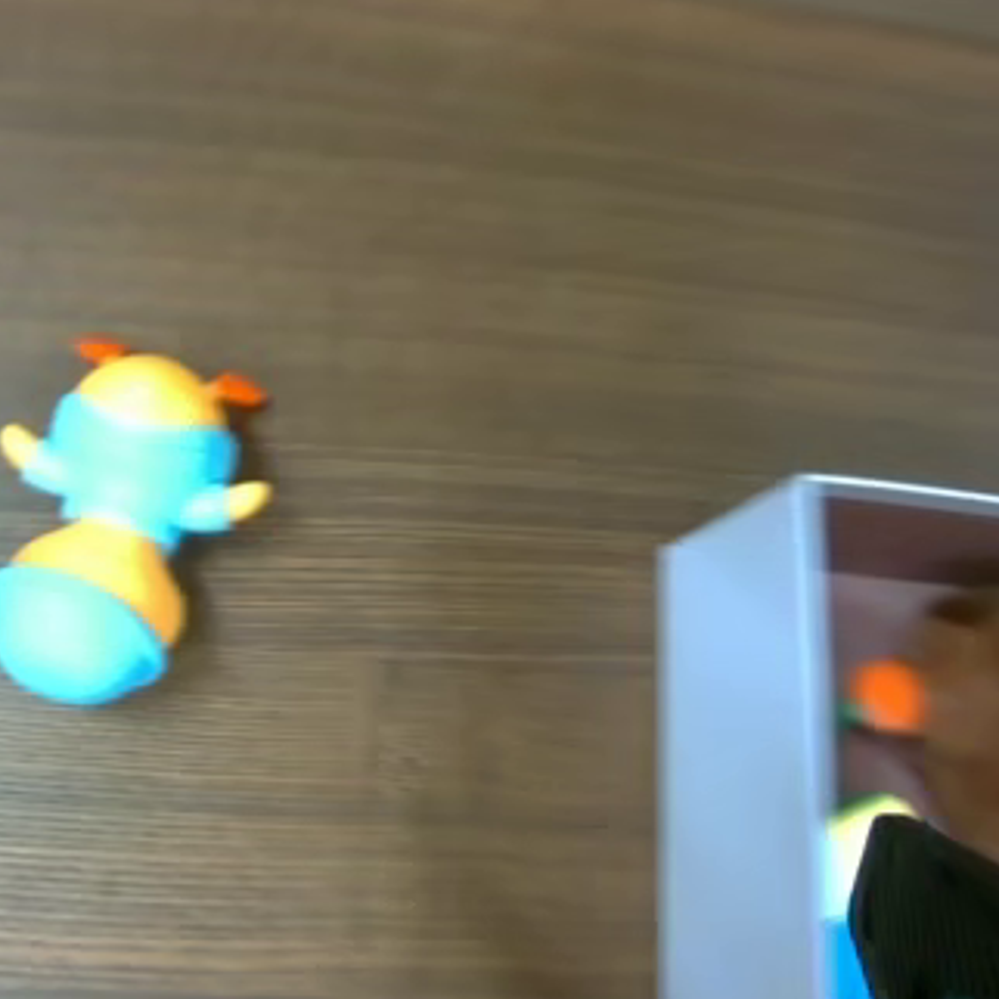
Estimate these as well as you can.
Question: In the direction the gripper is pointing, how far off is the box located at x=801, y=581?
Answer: 0.148 m in the pointing direction.

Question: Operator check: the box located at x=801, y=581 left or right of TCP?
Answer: I'd say right.

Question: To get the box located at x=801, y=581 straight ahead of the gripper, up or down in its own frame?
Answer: The gripper should go down.

